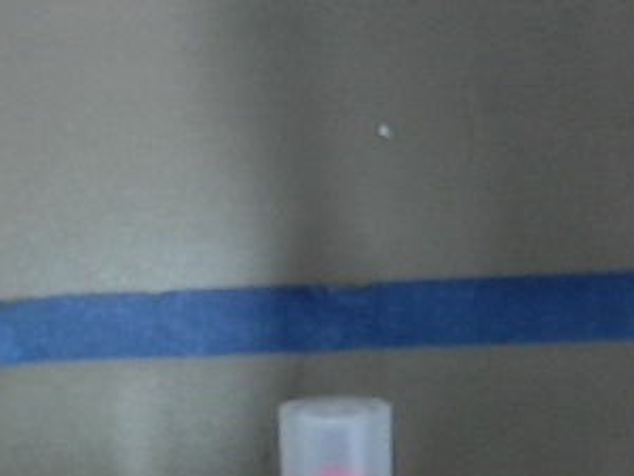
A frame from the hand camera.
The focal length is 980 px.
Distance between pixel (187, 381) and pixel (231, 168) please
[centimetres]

3.3 cm

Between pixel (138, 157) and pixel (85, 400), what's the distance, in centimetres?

3.8 cm

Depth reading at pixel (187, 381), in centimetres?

14.6 cm

